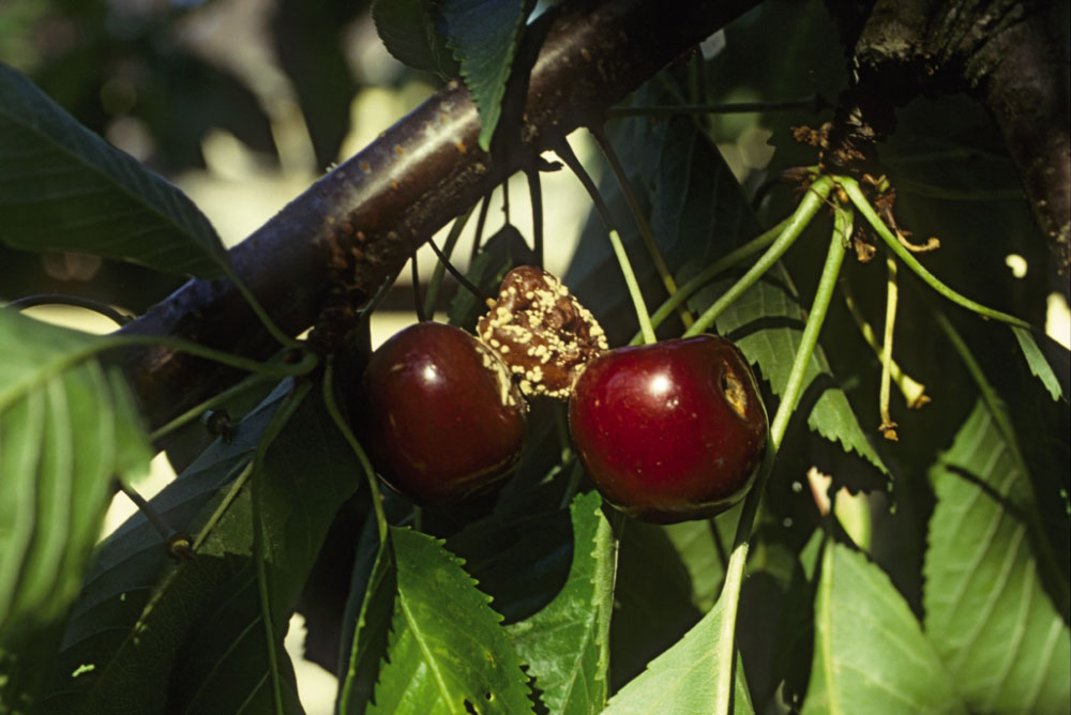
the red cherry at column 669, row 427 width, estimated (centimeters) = 2.2
